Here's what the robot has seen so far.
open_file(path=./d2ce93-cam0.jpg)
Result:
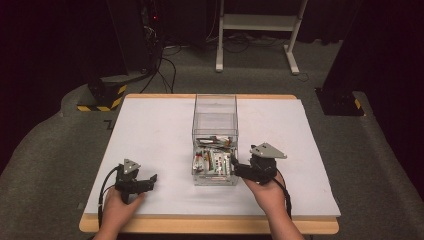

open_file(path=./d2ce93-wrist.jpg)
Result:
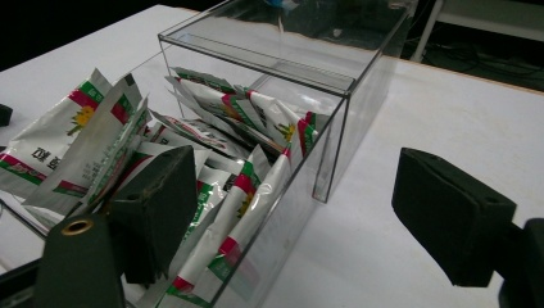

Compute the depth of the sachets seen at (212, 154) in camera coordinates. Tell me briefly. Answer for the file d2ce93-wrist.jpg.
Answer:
16 centimeters.
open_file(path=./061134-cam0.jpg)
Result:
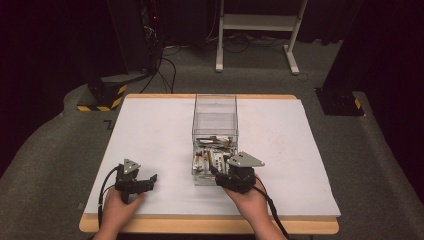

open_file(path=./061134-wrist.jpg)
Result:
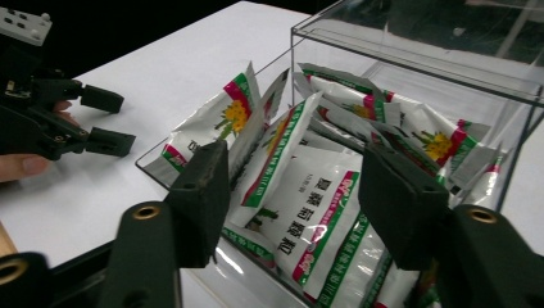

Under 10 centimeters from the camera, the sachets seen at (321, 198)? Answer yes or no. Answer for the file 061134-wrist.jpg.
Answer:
no
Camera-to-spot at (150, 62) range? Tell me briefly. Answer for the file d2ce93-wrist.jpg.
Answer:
It's roughly 20 centimeters from the lens.
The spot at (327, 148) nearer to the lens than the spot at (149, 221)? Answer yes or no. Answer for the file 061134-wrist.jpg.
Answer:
no
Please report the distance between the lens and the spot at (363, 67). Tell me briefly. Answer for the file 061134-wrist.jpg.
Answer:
Close to 18 centimeters.
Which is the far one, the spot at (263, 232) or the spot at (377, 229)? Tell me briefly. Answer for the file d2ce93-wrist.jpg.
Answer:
That's the spot at (377, 229).
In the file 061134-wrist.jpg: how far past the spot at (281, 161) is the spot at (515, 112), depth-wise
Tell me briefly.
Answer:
By about 2 centimeters.
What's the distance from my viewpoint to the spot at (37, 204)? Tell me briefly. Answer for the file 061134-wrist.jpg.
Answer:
24 centimeters from the camera.
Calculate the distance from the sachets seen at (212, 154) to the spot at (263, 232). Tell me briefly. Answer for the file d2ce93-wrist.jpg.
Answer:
Around 6 centimeters.
